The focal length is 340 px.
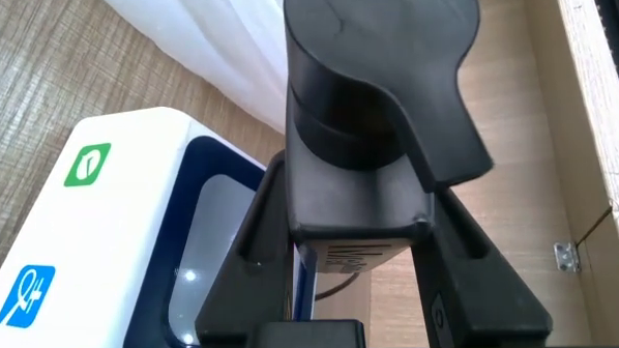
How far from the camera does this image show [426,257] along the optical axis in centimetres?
8.9

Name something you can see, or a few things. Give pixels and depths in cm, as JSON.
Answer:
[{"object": "black handheld scanner", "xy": [370, 105], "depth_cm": 6.0}]

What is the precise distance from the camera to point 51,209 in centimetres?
11.9

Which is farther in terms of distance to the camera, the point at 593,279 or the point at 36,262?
the point at 593,279

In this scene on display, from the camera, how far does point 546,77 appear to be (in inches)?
14.38

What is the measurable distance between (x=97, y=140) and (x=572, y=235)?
41.4 cm

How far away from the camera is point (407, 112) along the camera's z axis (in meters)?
0.054

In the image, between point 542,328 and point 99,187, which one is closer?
point 542,328

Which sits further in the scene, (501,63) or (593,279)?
(501,63)

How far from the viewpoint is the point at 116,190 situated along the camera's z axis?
0.111 m

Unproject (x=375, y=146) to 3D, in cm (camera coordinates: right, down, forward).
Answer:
(1.5, -0.6, 7.4)

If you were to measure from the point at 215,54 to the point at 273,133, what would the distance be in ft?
0.295

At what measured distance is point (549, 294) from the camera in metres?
0.335

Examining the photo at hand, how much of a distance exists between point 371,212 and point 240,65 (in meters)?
0.144

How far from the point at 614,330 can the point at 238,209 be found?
0.996ft

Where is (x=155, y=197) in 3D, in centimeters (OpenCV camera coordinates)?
(-4.7, 0.7, 10.4)

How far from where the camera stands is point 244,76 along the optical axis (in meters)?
0.202

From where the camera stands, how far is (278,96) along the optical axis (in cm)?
22.0
